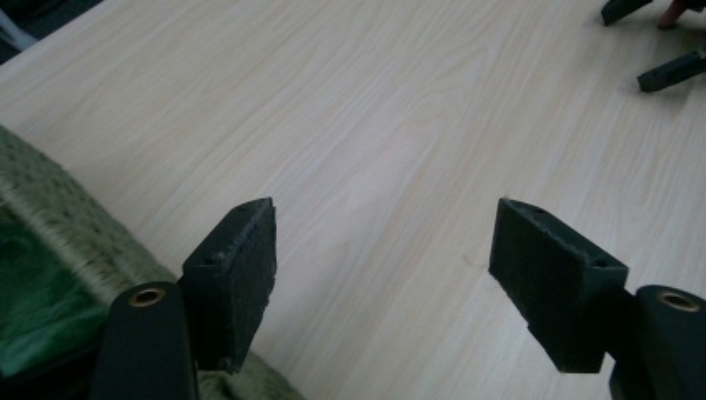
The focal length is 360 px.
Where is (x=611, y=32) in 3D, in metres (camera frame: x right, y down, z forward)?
(0.260, -0.168, 0.360)

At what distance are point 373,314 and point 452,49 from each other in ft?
0.85

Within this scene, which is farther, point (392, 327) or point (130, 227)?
point (130, 227)

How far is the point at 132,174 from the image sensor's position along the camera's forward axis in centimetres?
28.1

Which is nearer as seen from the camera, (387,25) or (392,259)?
(392,259)

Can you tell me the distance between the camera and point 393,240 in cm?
25.8

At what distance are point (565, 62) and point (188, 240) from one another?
14.37 inches

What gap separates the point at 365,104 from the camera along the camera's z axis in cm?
31.4

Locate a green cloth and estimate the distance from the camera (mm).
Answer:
(34,282), 234 mm

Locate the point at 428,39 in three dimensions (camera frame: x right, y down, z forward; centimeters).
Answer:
(7.4, -15.8, 35.2)

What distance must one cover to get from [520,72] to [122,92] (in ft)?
1.18

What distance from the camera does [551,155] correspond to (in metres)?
0.29

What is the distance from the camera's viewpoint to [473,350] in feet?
0.74

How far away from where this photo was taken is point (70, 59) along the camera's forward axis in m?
0.34

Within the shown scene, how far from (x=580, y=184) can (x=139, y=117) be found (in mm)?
365

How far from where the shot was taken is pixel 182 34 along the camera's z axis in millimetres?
355

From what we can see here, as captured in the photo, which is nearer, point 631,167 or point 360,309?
point 360,309

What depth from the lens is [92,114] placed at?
0.31 m
